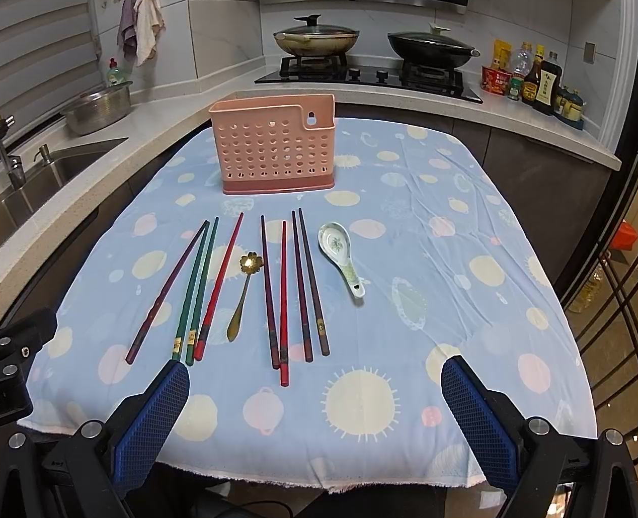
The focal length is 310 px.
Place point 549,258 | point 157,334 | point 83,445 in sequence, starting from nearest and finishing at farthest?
point 83,445
point 157,334
point 549,258

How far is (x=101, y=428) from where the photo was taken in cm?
6.1

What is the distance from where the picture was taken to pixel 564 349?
0.900 feet

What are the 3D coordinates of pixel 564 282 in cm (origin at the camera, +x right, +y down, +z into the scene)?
(104.9, 8.5, 102.8)

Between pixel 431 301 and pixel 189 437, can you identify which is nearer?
pixel 189 437

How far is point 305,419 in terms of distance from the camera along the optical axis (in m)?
0.238

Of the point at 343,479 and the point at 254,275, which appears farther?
the point at 254,275

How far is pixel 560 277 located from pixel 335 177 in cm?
113.8

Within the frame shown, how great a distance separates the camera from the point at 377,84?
34.10 inches

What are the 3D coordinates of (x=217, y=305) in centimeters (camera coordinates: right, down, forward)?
(-11.3, 5.0, 33.2)

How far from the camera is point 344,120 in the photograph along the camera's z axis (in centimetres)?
69.0

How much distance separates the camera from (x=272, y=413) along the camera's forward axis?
0.241m

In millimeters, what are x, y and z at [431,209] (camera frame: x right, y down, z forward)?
(175, -78, 462)

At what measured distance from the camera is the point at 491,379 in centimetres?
25.7

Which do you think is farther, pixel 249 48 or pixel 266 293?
pixel 249 48

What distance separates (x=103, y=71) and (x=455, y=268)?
1.367 metres

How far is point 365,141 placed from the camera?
648 millimetres

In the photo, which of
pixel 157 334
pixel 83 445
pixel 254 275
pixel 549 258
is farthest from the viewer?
pixel 549 258

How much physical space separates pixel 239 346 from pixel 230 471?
12.4 cm

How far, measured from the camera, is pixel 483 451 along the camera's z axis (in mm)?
71

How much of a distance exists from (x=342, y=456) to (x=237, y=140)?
1.406 feet

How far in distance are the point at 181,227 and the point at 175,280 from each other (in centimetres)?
11.2

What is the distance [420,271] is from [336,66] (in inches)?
38.88
